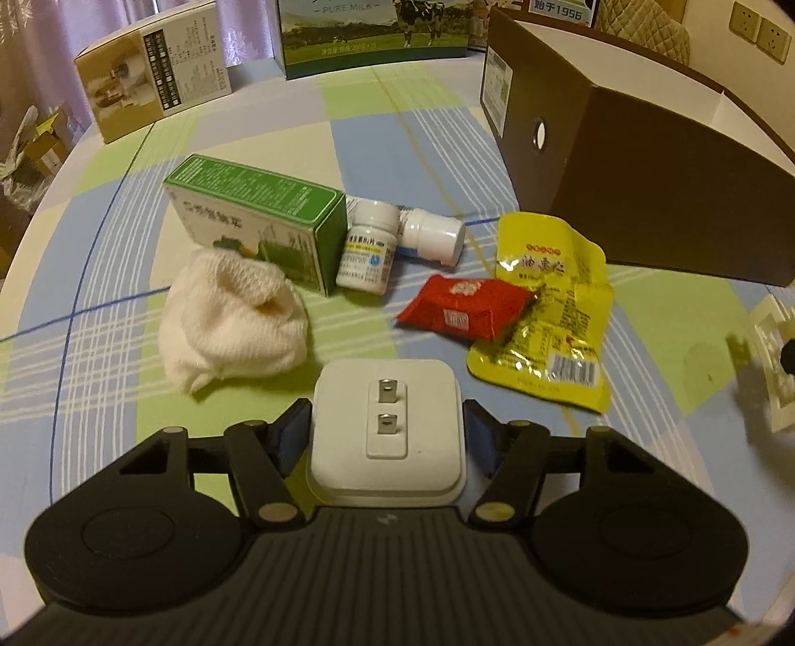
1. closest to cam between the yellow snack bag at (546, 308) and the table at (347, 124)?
yellow snack bag
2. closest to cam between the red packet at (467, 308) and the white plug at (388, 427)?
white plug
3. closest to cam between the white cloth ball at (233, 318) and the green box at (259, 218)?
white cloth ball
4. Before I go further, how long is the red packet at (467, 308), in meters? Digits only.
0.055
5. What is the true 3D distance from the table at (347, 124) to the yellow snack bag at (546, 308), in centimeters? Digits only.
25.4
